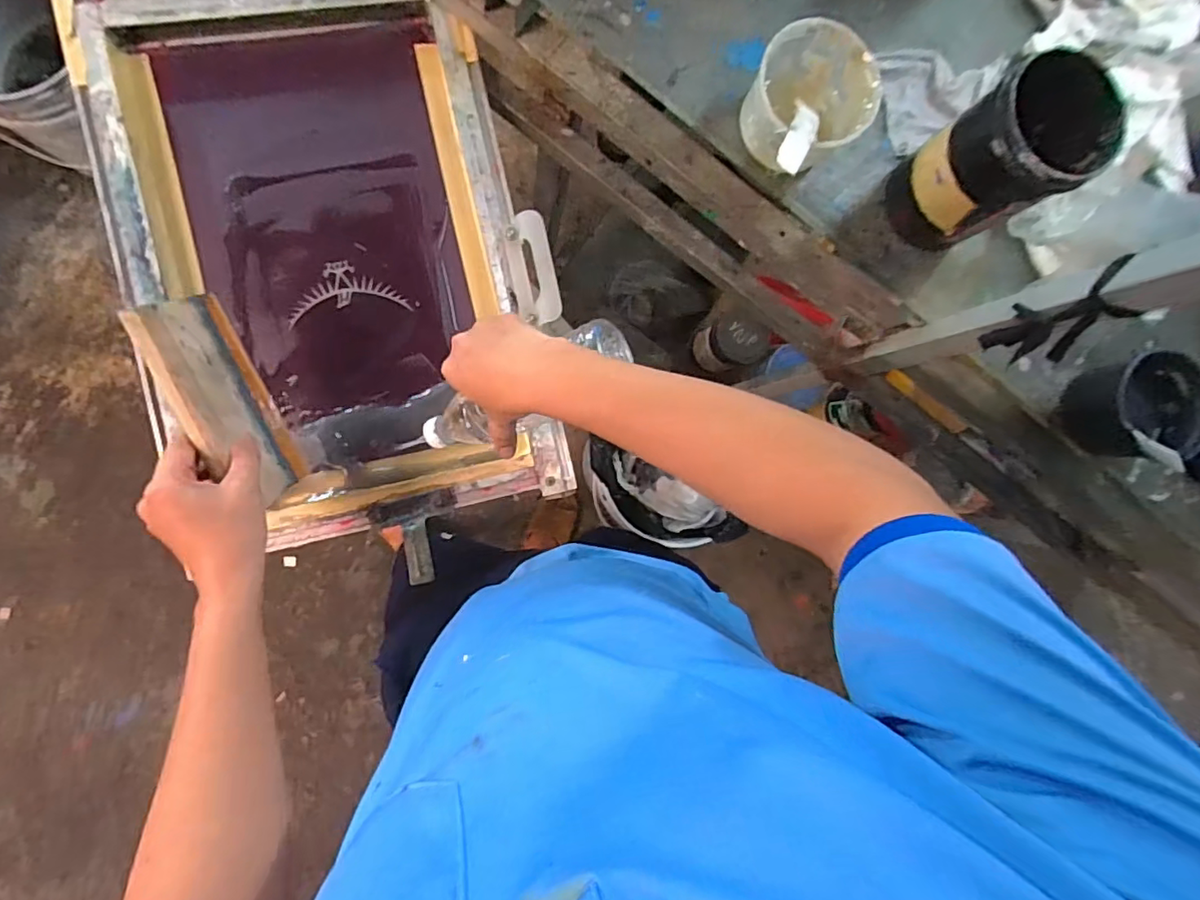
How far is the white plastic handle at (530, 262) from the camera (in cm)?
60.8
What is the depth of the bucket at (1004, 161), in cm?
51.8
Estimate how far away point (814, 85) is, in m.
0.51
